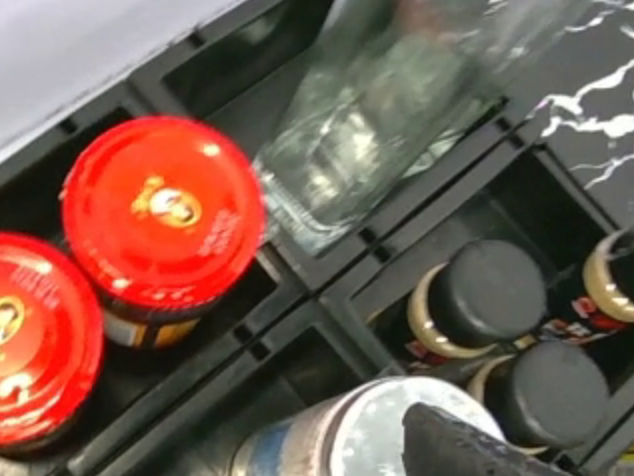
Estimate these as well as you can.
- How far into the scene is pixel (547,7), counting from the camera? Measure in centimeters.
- 25.0 cm.
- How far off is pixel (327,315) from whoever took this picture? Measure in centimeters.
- 31.7 cm.
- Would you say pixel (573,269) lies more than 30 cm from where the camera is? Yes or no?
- Yes.
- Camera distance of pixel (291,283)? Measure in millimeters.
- 319 mm.
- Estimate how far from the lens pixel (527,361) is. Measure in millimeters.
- 301 mm.
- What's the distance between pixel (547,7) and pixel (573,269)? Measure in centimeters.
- 16.5 cm.
